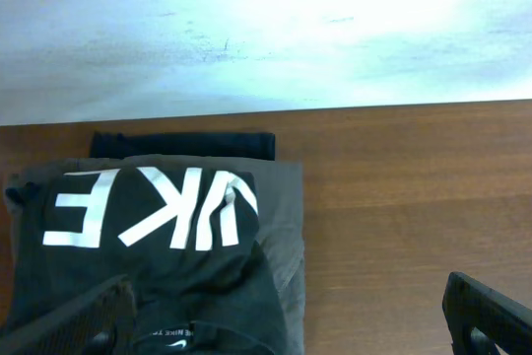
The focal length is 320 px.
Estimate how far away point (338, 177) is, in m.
0.439
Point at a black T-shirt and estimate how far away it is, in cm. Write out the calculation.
Pixel: (151, 223)
Edges: (18, 260), (265, 260)
Apparent size = 265 - 18 = 247 px
Actual size ≈ 21.3 cm
Depth = focal length · actual size / apparent size = 320 · 21.3 / 247 = 27.6 cm
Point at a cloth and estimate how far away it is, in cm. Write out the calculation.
Pixel: (215, 144)
Edges: (92, 144), (274, 146)
Apparent size = √((274 - 92)² + (146 - 144)²) = 182 px
Actual size ≈ 24.9 cm
Depth = focal length · actual size / apparent size = 320 · 24.9 / 182 = 43.8 cm
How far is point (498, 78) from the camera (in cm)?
43.1
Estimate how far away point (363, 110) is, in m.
0.472
